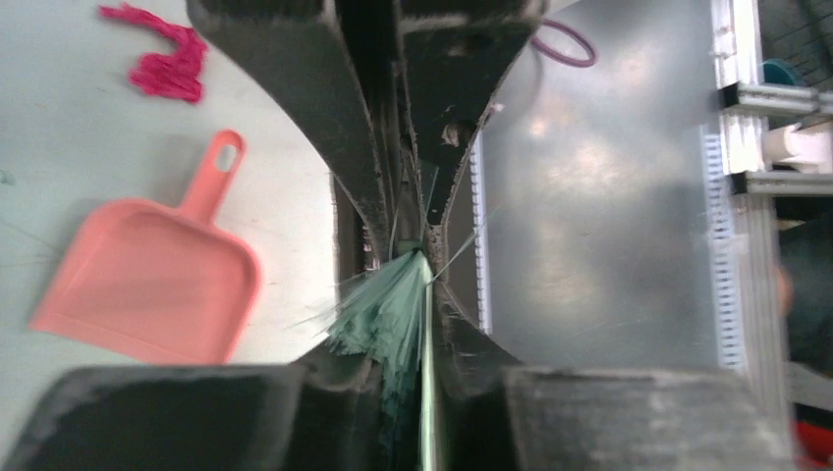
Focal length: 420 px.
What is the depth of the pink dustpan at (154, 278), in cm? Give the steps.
Physical size ≈ 18.0 cm
Edge pixels: (125, 353), (207, 150)
Apparent size = √((207 - 125)² + (353 - 150)²) = 219 px
Distance from the camera = focal length × physical size / apparent size = 420 × 18.0 / 219 = 34.5 cm
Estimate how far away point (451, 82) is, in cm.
7.5
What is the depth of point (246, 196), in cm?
38.2
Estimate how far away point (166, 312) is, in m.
0.354
